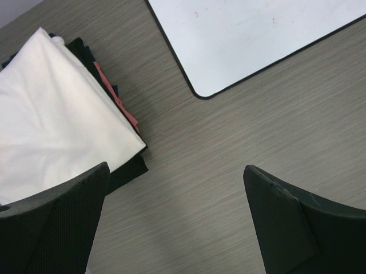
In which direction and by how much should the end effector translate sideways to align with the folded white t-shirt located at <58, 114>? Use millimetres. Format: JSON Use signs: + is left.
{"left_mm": 178}
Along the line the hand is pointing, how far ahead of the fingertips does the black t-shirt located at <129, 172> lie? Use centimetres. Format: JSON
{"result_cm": 10.9}
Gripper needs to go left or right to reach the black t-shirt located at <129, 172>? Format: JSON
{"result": "left"}
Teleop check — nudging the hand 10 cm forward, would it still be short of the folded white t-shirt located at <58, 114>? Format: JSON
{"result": true}
